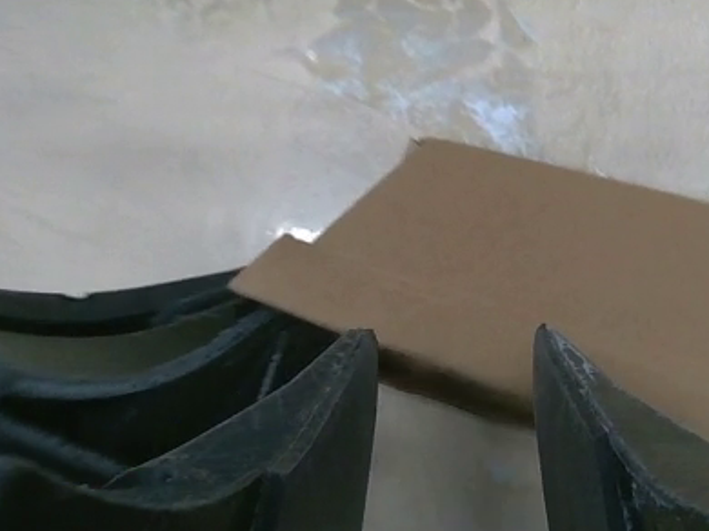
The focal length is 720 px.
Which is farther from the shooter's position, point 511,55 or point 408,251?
point 511,55

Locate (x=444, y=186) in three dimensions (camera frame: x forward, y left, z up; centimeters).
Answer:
(22.7, -2.9, 2.5)

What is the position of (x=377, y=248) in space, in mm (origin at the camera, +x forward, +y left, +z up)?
(198, -7, 5)

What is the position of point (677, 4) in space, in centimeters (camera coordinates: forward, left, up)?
(24.7, -11.8, 9.6)

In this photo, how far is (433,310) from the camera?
6.90 inches

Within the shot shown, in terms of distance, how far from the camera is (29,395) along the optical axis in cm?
13.2

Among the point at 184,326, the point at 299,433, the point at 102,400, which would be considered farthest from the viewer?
the point at 184,326

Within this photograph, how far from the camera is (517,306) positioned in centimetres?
17.6

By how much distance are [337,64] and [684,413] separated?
0.207 meters

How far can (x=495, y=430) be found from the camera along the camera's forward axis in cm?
25.1

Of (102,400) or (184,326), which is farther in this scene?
(184,326)

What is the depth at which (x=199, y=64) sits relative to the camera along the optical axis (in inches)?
12.89

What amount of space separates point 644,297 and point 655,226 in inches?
1.47

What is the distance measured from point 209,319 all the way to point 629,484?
0.130 m

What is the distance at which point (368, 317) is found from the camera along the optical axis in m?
0.174

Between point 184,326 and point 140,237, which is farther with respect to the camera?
point 140,237

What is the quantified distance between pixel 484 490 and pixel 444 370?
0.108 meters

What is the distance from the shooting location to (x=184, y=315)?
0.184m

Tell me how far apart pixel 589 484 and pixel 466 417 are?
178 millimetres

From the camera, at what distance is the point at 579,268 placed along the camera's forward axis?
19.0 centimetres

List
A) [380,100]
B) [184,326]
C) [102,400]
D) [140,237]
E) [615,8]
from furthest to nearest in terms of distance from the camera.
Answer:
[140,237], [380,100], [615,8], [184,326], [102,400]

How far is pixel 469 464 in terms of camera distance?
0.831ft

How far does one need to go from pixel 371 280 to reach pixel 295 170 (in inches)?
4.94
